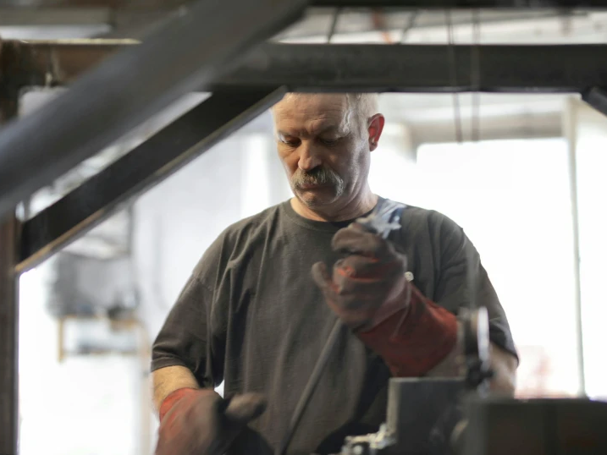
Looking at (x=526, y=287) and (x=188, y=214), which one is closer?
(x=526, y=287)

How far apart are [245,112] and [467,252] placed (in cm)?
48

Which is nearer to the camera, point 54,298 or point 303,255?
point 303,255

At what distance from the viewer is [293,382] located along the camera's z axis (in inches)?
45.5

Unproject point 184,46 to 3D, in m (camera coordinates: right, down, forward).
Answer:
(-0.09, -0.13, 0.50)

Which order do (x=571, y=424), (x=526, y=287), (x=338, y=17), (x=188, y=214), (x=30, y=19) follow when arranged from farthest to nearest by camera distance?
(x=188, y=214) → (x=526, y=287) → (x=30, y=19) → (x=338, y=17) → (x=571, y=424)

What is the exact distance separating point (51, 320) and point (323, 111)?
146 centimetres

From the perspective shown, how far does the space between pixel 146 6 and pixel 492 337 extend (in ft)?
2.31

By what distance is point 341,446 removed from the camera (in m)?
1.09

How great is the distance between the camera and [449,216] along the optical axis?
1.24m

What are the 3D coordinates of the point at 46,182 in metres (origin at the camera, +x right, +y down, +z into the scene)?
(-0.18, -0.03, 0.49)

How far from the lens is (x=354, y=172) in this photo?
1.22m

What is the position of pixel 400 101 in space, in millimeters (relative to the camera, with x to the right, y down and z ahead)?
(215, -282, 1534)

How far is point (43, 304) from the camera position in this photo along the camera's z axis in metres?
2.21

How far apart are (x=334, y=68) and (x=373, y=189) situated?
0.46 metres

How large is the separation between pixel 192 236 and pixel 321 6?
1.51 m

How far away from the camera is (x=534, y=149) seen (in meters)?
1.91

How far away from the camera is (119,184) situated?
91 cm

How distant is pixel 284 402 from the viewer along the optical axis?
1148 millimetres

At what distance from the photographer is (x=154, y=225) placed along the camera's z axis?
2.27 metres

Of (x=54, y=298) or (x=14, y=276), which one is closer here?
(x=14, y=276)

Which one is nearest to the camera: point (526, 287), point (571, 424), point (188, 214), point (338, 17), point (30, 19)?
point (571, 424)

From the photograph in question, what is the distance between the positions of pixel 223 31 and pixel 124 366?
77.2 inches
